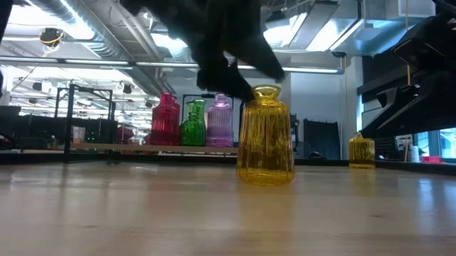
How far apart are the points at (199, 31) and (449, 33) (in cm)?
25.6
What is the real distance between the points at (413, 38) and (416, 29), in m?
0.014
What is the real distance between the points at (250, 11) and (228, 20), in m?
0.024
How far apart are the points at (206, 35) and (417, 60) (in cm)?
25.3
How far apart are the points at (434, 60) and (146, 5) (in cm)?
34.3
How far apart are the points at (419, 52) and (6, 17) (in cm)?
61.0
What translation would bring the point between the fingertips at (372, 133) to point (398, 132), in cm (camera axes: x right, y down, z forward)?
1.3, -0.1, -2.4
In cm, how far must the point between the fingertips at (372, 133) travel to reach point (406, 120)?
3.6
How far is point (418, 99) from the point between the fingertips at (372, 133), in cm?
5.5
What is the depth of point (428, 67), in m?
0.276
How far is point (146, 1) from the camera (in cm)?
28.1
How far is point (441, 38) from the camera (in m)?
0.242
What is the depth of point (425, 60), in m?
0.271
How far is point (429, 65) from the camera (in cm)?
27.1
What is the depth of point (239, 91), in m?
0.323
